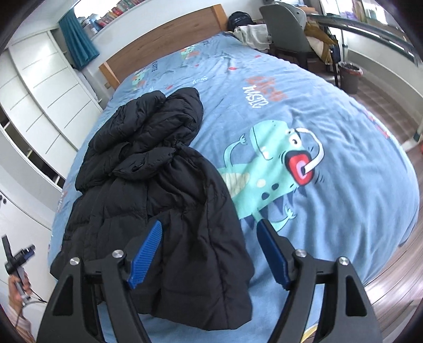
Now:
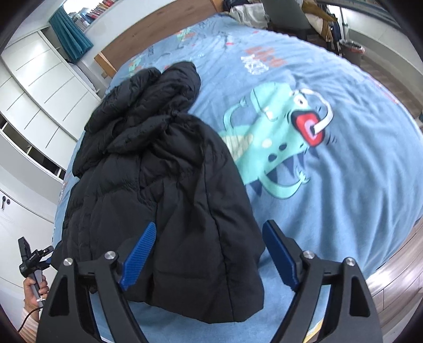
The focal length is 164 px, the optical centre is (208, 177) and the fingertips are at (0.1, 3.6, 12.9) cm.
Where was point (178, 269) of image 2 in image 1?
[183, 288]
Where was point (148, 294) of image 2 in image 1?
[153, 307]
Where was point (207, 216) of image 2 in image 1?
[209, 248]
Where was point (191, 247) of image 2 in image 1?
[195, 271]
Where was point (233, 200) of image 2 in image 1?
[230, 236]
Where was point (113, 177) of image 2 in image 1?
[121, 202]
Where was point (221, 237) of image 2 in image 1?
[220, 265]
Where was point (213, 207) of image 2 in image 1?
[213, 240]
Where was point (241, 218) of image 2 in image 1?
[236, 251]
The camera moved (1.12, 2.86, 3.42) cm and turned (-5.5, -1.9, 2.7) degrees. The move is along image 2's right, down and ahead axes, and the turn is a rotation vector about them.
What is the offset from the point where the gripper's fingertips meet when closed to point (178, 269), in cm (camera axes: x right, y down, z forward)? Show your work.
Same point in image 1: (183, 288)
Lens distortion: significant, but it mostly cancels in the depth
Without the rotation = (183, 288) rotated by (5.5, 1.9, -2.7) degrees = (194, 267)
Shift in x = 194 − 178 = 16 px
Pixels from centre = 194 − 208 = -14 px
Depth = (focal length × move right − pixels from centre × move ahead) / shift = (164 × 1.12 − (-14) × 3.42) / 16 = (183.68 − (-47.88)) / 16 = 231.56 / 16 = 14.5 cm
Right of the camera ≈ -3.0 cm
Down from the camera ≈ 9.4 cm
From the fingertips = (right, down, depth) − fingertips = (-3.0, 9.4, 14.5) − (0.1, 3.6, 12.9) = (-3.1, 5.8, 1.6) cm
Between the fingers? no
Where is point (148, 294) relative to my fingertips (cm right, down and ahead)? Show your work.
Same point in image 1: (153, 307)
Lens distortion: significant, but it mostly cancels in the depth
Without the rotation = (153, 307) rotated by (5.5, 1.9, -2.7) degrees = (168, 284)
Shift in x = 168 − 148 = 20 px
Pixels from centre = 168 − 208 = -40 px
Depth = (focal length × move right − pixels from centre × move ahead) / shift = (164 × 1.12 − (-40) × 3.42) / 20 = (183.68 − (-136.8)) / 20 = 320.48 / 20 = 16.0 cm
Right of the camera ≈ -7.9 cm
Down from the camera ≈ 15.2 cm
From the fingertips = (right, down, depth) − fingertips = (-7.9, 15.2, 16.0) − (0.1, 3.6, 12.9) = (-8.0, 11.6, 3.1) cm
Between the fingers? no
